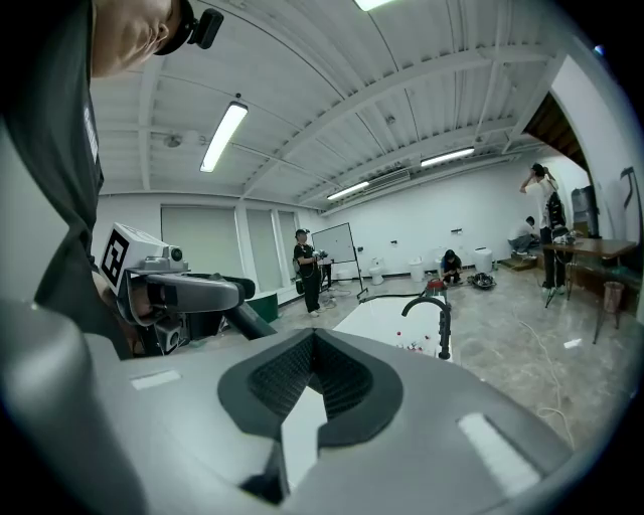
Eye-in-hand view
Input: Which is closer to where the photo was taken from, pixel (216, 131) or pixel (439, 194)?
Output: Pixel (216, 131)
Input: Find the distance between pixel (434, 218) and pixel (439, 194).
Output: 0.70 m
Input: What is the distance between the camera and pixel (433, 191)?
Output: 3.49 m
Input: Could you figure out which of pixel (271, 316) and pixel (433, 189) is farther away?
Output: Pixel (433, 189)
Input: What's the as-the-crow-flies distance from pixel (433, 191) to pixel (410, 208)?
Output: 0.83 m
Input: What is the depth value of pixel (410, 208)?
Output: 3.94 m
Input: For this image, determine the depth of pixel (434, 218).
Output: 3.59 m
